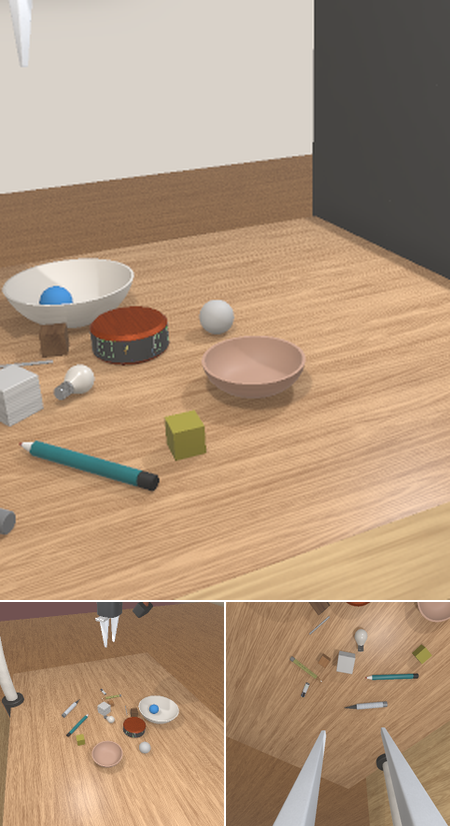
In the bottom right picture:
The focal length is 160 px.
### The pencil at (x=304, y=668) and the bulb at (x=360, y=638): distance (m)?
0.157 metres

### How far does the marker at (x=393, y=677) lie from the point of view of this shot (m)?
0.406 metres

### Camera-to-block at (x=345, y=662) range (m)?
0.368 metres

### Of the pencil at (x=304, y=668) and the bulb at (x=360, y=638), which has the smaller depth?
The bulb

### closest to cam between the spot at (x=248, y=696) and the spot at (x=238, y=789)?
The spot at (x=248, y=696)

